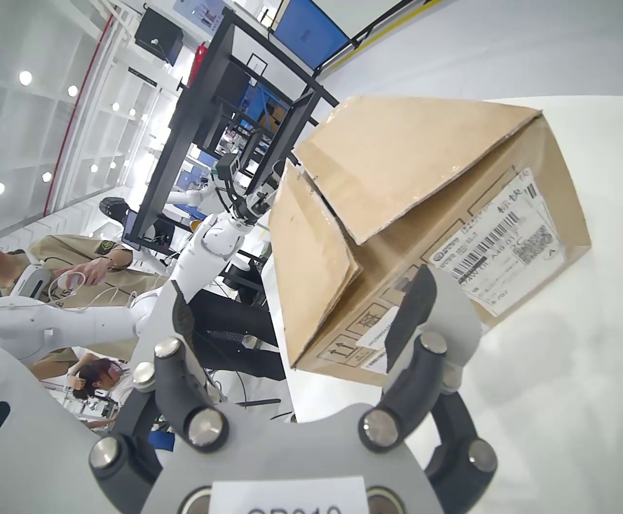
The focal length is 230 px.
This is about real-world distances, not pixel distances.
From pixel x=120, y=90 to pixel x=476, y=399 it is 657.5 cm.
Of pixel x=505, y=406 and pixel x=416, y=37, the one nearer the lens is pixel x=505, y=406.
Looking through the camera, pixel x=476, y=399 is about 22.3 cm away.
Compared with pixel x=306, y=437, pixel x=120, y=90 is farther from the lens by 423.6 cm.
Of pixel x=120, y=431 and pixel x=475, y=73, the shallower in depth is pixel x=120, y=431.
